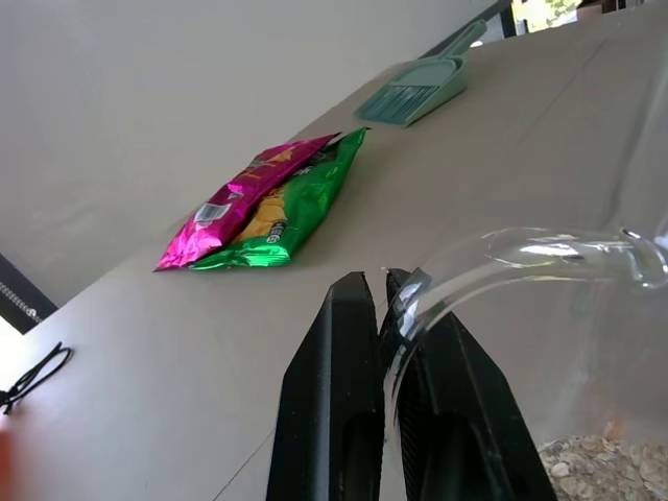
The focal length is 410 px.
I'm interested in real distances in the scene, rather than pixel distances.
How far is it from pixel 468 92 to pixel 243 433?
0.438 metres

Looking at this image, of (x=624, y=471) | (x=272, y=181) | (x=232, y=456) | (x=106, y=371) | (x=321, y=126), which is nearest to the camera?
(x=624, y=471)

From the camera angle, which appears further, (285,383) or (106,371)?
(106,371)

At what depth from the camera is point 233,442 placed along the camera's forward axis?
0.697ft

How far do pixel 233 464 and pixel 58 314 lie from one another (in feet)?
1.274

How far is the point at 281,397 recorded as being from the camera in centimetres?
6.4

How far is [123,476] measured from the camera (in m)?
0.225

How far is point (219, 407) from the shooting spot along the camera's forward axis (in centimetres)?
23.6

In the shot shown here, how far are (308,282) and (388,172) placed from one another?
0.153m

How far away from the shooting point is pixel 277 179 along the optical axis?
0.398 m

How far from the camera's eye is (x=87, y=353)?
1.207 feet

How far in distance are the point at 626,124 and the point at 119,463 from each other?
401 mm

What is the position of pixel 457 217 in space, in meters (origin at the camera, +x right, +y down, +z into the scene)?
(0.086, -0.024, 0.288)

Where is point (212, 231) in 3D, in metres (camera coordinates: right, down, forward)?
(-0.108, -0.018, 0.366)

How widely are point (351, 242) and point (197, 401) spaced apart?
0.514ft

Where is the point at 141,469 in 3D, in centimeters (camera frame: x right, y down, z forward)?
(-10.6, 12.0, 22.4)

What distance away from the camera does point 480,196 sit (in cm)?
29.7

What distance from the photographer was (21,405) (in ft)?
1.128

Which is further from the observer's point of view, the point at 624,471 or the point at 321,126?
the point at 321,126

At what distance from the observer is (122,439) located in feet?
0.821

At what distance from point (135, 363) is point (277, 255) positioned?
139mm

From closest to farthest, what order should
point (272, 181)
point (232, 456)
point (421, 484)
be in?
point (421, 484) → point (232, 456) → point (272, 181)

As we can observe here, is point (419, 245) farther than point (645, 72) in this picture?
No
